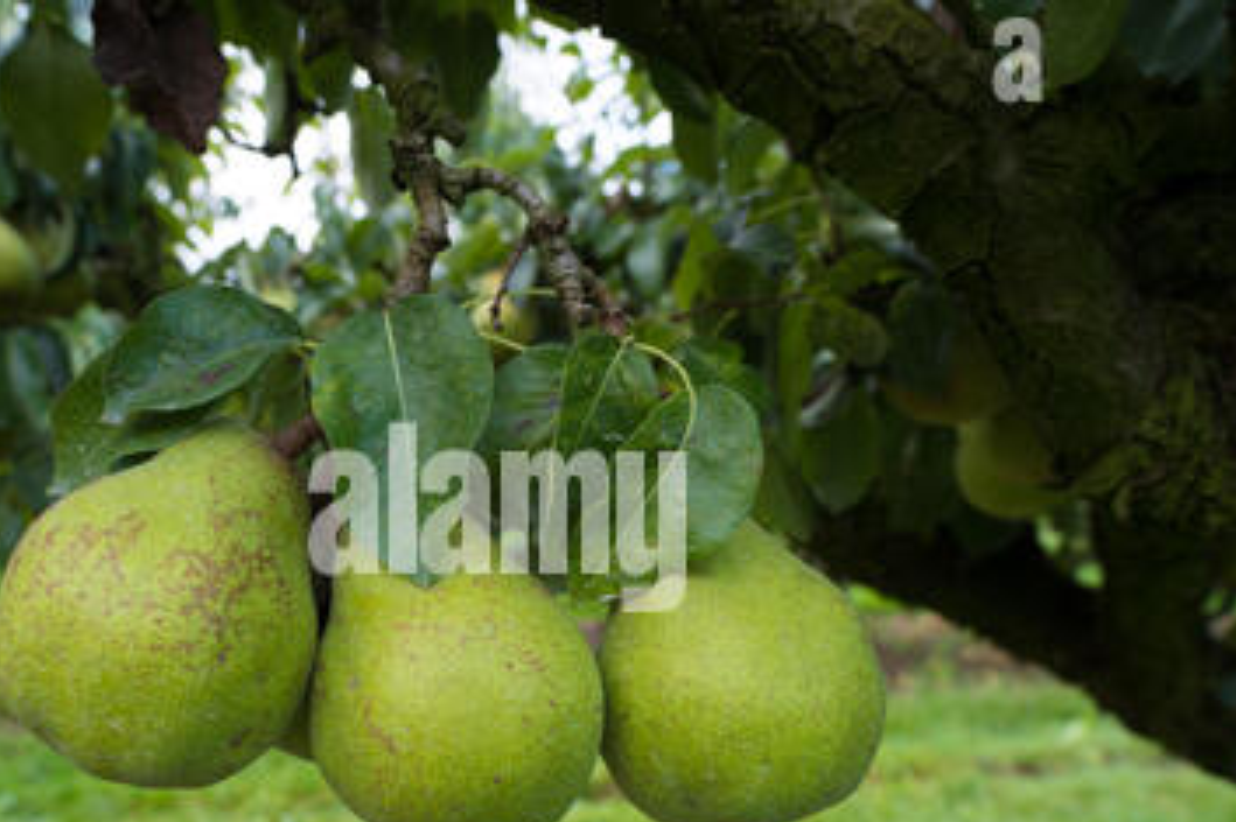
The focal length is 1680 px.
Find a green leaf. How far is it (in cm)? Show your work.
Pixel: (404, 379)
Endpoints: (313, 397), (488, 362)
Size in pixels = √((488 − 313)² + (397 − 362)²) = 178 px
Physical size ≈ 4.3 cm
Distance = focal length × physical size ÷ size in pixels = 1680 × 4.3 ÷ 178 = 40.6 cm
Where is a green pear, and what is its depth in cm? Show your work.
Pixel: (162, 613)
Endpoints: (68, 757), (274, 452)
Size in pixels = √((274 − 68)² + (757 − 452)²) = 368 px
Physical size ≈ 8.9 cm
Distance = focal length × physical size ÷ size in pixels = 1680 × 8.9 ÷ 368 = 40.6 cm
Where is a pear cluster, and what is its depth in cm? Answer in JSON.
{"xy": [421, 666], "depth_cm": 41.2}
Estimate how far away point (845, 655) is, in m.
0.444
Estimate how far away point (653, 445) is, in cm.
41.8
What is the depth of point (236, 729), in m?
0.412
